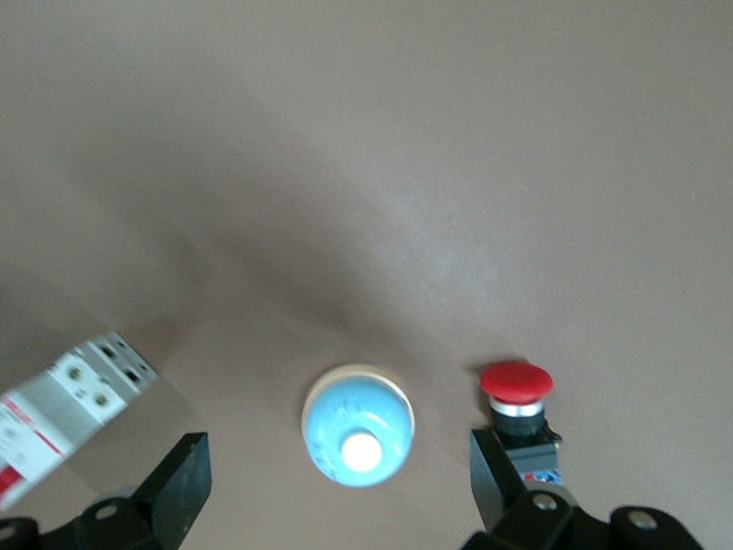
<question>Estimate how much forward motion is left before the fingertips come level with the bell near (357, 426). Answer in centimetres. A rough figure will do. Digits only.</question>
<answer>6</answer>
